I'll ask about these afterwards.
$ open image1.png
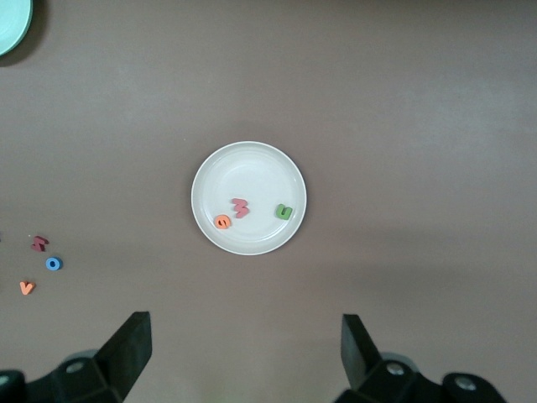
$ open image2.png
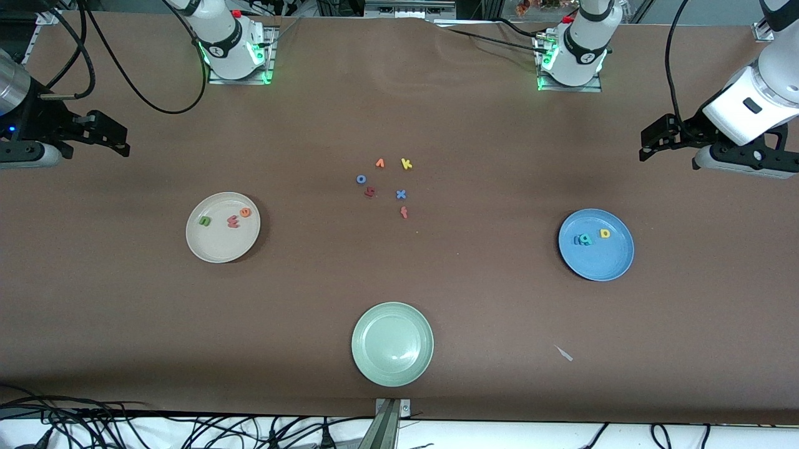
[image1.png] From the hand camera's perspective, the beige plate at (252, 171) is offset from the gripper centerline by 6.6 cm up.
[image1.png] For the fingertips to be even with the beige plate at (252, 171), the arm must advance 41.7 cm.
